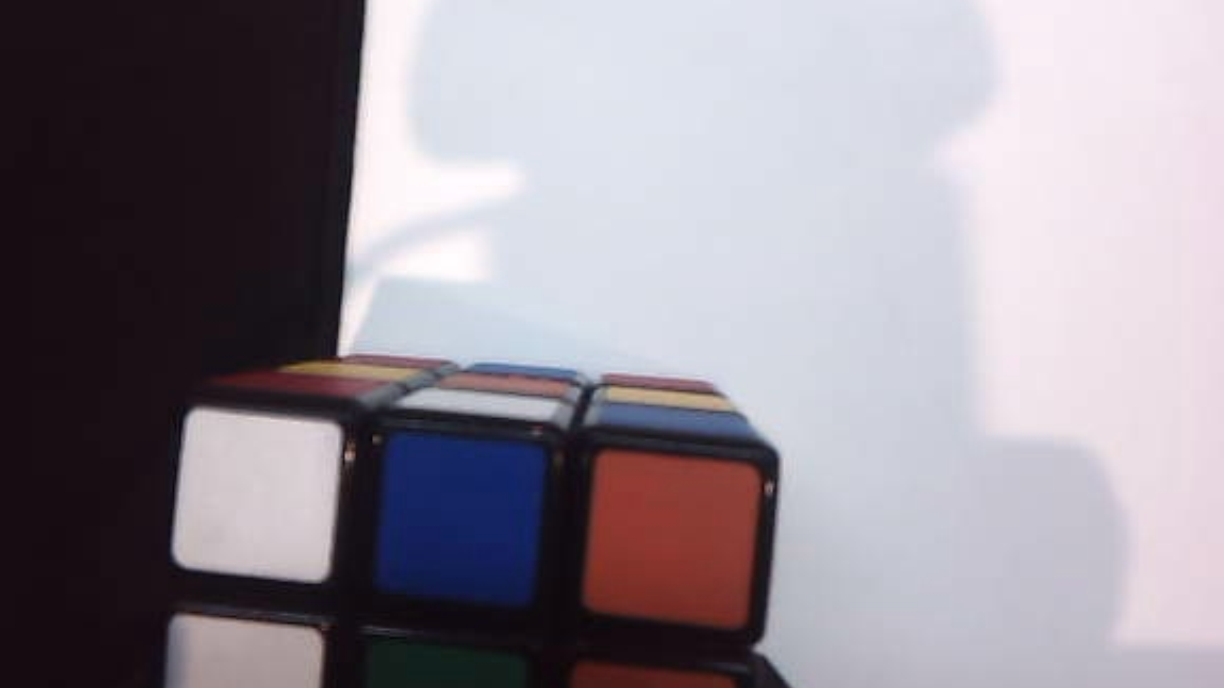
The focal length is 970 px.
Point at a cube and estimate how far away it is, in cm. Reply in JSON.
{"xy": [677, 480], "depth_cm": 8.8}
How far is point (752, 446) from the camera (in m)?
0.088
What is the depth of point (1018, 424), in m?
0.142
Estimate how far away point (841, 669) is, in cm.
14.5
